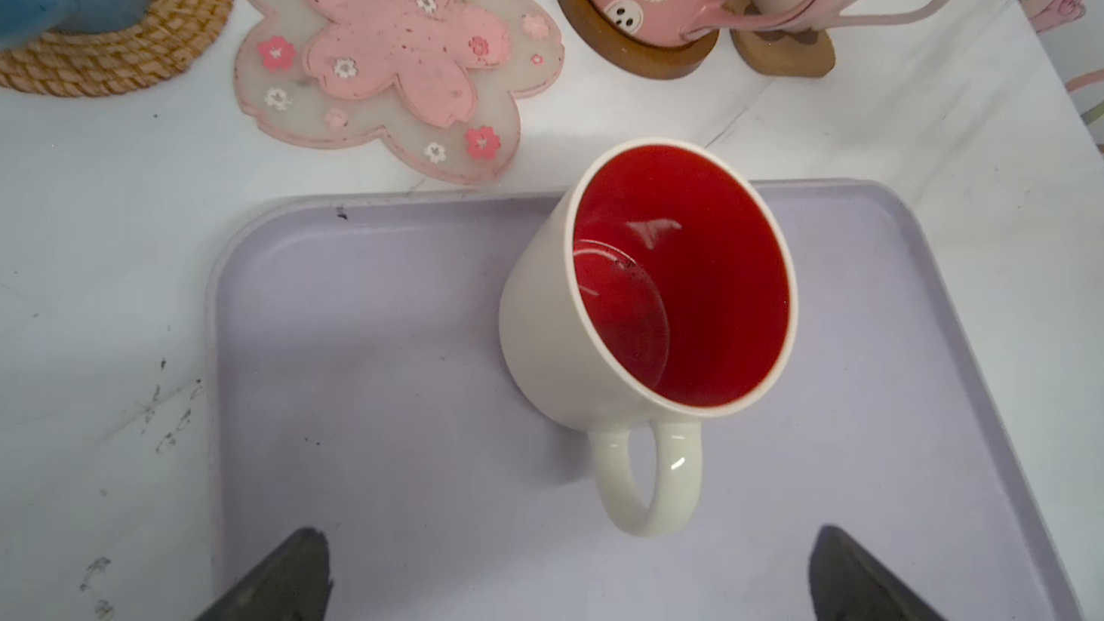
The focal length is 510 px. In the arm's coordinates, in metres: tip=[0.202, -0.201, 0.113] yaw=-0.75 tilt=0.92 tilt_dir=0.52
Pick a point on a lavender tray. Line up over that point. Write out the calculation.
Lavender tray: at (385, 395)
Going straight down, the gripper lands at: (461, 533)
Gap right in the picture ≈ -0.032 m
Gap up in the picture ≈ 0.044 m
Picture right, in the arm's axes = (cos(yaw), sin(yaw)) = (cos(-0.75), sin(-0.75)) = (0.732, -0.682)
Picture up, in the arm's axes = (-sin(yaw), cos(yaw)) = (0.682, 0.732)
Move = gap right × picture right + gap up × picture up = -0.032 × (0.732, -0.682) + 0.044 × (0.682, 0.732) = (0.007, 0.054) m
Target = tip + move = (0.202, -0.201) + (0.007, 0.054) = (0.209, -0.147) m
Length of the move = √(0.007² + 0.054²) = 0.054 m
Lined up before moving (within 0.02 m)? 0.054 ≥ 0.02, so no
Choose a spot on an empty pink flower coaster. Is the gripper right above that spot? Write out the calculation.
Empty pink flower coaster: at (393, 35)
Going straight down, the gripper lands at: (461, 533)
Gap right in the picture ≈ -0.048 m
Gap up in the picture ≈ 0.200 m
Picture right, in the arm's axes = (cos(yaw), sin(yaw)) = (cos(-0.75), sin(-0.75)) = (0.732, -0.682)
Picture up, in the arm's axes = (-sin(yaw), cos(yaw)) = (0.682, 0.732)
Move = gap right × picture right + gap up × picture up = -0.048 × (0.732, -0.682) + 0.200 × (0.682, 0.732) = (0.101, 0.179) m
Target = tip + move = (0.202, -0.201) + (0.101, 0.179) = (0.303, -0.022) m
Length of the move = √(0.101² + 0.179²) = 0.206 m
Lined up (within 0.02 m)? 0.206 ≥ 0.02, so no
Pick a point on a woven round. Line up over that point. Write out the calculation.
Woven round: at (127, 42)
Going straight down, the gripper lands at: (461, 533)
Gap right in the picture ≈ -0.140 m
Gap up in the picture ≈ 0.161 m
Picture right, in the arm's axes = (cos(yaw), sin(yaw)) = (cos(-0.75), sin(-0.75)) = (0.732, -0.682)
Picture up, in the arm's axes = (-sin(yaw), cos(yaw)) = (0.682, 0.732)
Move = gap right × picture right + gap up × picture up = -0.140 × (0.732, -0.682) + 0.161 × (0.682, 0.732) = (0.007, 0.213) m
Target = tip + move = (0.202, -0.201) + (0.007, 0.213) = (0.209, 0.012) m
Length of the move = √(0.007² + 0.213²) = 0.213 m
Lined up before moving (within 0.02 m)? 0.213 ≥ 0.02, so no
